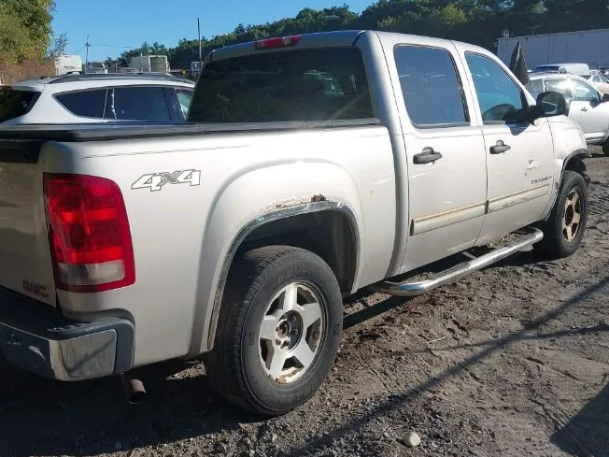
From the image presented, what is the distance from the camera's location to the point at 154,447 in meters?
3.00

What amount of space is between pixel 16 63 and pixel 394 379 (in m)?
31.0

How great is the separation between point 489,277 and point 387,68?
2485mm

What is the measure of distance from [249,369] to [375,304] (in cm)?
211

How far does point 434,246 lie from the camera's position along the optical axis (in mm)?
4163

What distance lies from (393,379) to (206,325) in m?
1.36

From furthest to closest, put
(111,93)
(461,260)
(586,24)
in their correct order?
(586,24) → (111,93) → (461,260)

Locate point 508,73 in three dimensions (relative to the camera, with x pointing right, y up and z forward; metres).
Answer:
(1.68, 1.28, 5.09)

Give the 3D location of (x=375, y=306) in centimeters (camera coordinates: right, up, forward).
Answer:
(55, -61, 485)

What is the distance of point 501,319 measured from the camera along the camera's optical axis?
4568 millimetres

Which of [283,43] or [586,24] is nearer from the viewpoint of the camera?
[283,43]

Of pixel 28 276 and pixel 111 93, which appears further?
pixel 111 93

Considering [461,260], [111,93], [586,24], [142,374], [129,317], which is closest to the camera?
[129,317]

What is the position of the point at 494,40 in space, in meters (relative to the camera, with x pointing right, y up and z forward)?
(24.30, 24.07, 78.87)

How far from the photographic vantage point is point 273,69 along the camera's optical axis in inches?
171

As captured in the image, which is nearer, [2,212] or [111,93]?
[2,212]

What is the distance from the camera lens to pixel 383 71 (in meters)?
3.79

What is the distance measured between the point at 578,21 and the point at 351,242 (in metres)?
85.7

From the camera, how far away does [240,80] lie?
14.8 feet

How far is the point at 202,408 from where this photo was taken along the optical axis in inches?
131

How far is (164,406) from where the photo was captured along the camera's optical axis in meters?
3.36

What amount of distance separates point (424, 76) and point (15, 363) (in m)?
3.09

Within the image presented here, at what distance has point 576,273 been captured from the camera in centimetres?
554
